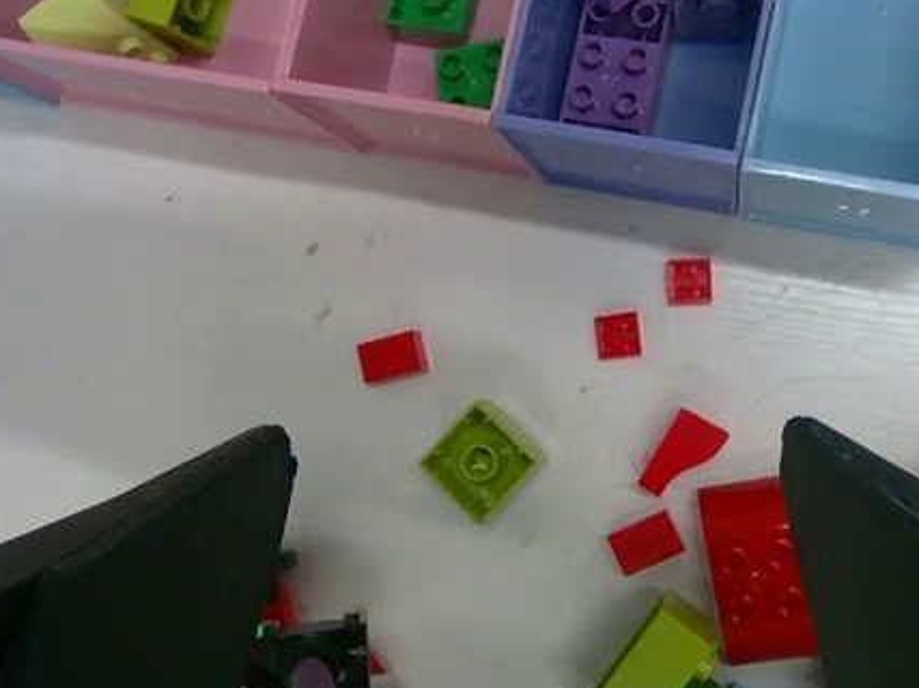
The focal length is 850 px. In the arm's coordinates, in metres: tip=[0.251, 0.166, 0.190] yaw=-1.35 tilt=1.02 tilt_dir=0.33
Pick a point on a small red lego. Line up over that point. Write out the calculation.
Small red lego: at (642, 545)
Going straight down, the gripper lands at: (638, 443)
Error right in the picture ≈ 0.001 m
Error up in the picture ≈ -0.035 m
Picture right, in the arm's axes = (cos(yaw), sin(yaw)) = (cos(-1.35), sin(-1.35)) = (0.219, -0.976)
Picture up, in the arm's axes = (-sin(yaw), cos(yaw)) = (0.976, 0.219)
Move = error right × picture right + error up × picture up = 0.001 × (0.219, -0.976) + (-0.035) × (0.976, 0.219) = (-0.034, -0.009) m
New position = tip + move = (0.251, 0.166) + (-0.034, -0.009) = (0.217, 0.157) m
Distance to move = √((-0.034)² + (-0.009)²) = 0.035 m
Lined up before the move (within 0.02 m)? 0.035 ≥ 0.02, so no
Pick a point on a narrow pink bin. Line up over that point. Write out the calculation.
Narrow pink bin: at (371, 97)
Going straight down, the gripper lands at: (638, 443)
Error right in the picture ≈ -0.070 m
Error up in the picture ≈ 0.107 m
Picture right, in the arm's axes = (cos(yaw), sin(yaw)) = (cos(-1.35), sin(-1.35)) = (0.219, -0.976)
Picture up, in the arm's axes = (-sin(yaw), cos(yaw)) = (0.976, 0.219)
Move = error right × picture right + error up × picture up = -0.070 × (0.219, -0.976) + 0.107 × (0.976, 0.219) = (0.089, 0.092) m
New position = tip + move = (0.251, 0.166) + (0.089, 0.092) = (0.340, 0.258) m
Distance to move = √(0.089² + 0.092²) = 0.128 m
Lined up before the move (within 0.02 m)? 0.128 ≥ 0.02, so no
